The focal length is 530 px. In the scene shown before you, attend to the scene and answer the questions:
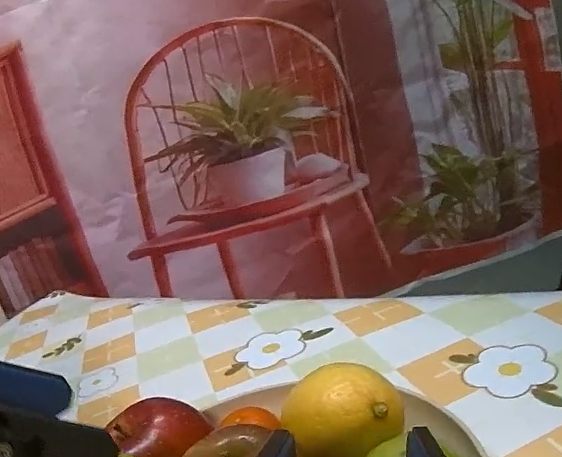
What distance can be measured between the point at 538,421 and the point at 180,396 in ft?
0.786

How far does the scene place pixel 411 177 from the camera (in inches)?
39.88

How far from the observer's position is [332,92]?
0.944m

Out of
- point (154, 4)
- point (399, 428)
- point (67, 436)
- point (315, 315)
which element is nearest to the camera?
point (67, 436)

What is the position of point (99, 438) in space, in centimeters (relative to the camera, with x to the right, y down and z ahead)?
(-6.2, 6.6, 15.8)

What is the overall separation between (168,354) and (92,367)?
8.0 cm

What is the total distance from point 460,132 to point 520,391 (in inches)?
32.91

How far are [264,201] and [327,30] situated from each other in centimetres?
33.2

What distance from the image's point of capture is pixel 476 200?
1.050 metres

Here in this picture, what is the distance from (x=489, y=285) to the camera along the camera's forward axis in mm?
1108

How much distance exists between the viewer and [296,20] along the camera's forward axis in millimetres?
898

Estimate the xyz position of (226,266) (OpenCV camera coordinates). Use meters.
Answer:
(-0.101, 0.069, 0.973)

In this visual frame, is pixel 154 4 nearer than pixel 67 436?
No

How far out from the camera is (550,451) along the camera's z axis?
0.207m

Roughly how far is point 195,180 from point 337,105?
0.287m

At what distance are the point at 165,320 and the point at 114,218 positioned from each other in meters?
0.456

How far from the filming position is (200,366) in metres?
0.394

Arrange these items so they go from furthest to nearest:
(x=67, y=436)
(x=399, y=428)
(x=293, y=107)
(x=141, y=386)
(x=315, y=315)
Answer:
(x=293, y=107) > (x=315, y=315) > (x=141, y=386) > (x=399, y=428) > (x=67, y=436)

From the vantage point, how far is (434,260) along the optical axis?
1.062m

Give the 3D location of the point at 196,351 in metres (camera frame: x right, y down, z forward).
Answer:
(-0.070, 0.098, 0.420)

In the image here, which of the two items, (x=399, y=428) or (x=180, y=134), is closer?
(x=399, y=428)

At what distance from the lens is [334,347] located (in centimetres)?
36.5

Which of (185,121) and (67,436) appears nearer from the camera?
(67,436)
